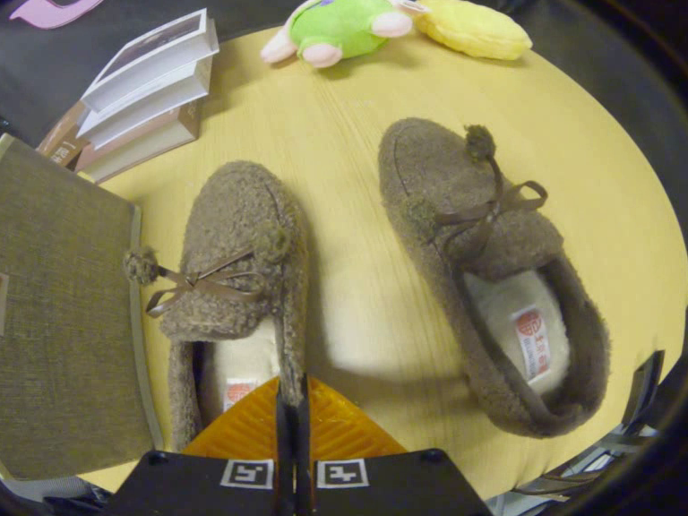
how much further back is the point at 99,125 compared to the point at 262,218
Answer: Around 55 mm
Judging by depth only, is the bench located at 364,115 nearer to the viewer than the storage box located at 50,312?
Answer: No
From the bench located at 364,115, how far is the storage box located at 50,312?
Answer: Around 326 mm
